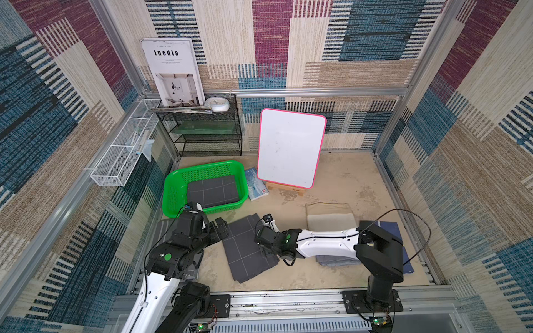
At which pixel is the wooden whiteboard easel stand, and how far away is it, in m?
(301, 191), 0.999 m
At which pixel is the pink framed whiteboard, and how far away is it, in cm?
(280, 150), 95.6 cm
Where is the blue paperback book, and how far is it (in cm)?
(258, 189), 104.6 cm
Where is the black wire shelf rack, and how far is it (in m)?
(217, 133), 0.953 m
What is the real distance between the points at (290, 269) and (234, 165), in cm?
54.6
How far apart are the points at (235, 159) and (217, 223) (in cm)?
58.0
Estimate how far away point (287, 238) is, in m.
0.63
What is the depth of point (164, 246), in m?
0.50
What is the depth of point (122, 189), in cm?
81.4
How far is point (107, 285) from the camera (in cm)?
73.4
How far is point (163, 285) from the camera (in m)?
0.44
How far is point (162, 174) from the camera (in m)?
1.12
